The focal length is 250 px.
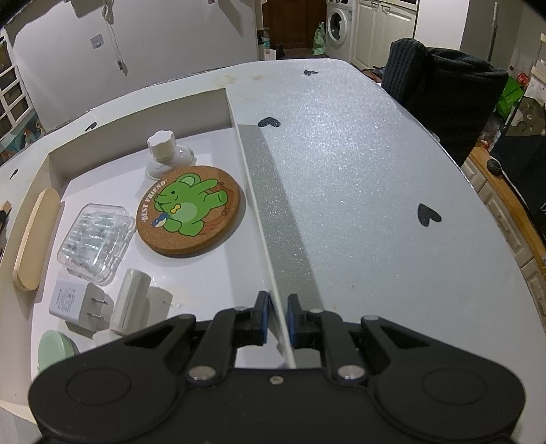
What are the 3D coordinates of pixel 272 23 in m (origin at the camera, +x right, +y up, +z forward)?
(-0.074, 2.450, 2.157)

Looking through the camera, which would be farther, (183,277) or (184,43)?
(184,43)

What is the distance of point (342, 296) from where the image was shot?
0.173 m

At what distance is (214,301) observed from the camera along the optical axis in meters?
0.173

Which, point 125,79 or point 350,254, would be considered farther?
point 125,79

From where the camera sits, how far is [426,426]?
0.034 metres

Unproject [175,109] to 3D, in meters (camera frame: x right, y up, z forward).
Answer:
(-0.125, 0.154, 0.260)

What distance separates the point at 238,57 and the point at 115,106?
0.731 m

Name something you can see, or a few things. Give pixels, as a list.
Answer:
- thin white tray wall (267, 275)

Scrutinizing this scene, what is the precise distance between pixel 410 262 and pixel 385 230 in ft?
0.113

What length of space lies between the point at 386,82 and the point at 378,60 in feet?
6.081

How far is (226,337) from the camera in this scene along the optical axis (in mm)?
71

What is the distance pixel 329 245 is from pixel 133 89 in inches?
45.89

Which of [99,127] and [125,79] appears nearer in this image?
[99,127]

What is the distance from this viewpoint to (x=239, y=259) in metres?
0.191

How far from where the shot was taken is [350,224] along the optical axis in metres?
0.207

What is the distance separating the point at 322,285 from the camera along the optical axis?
0.178 meters

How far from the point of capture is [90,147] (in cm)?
25.4
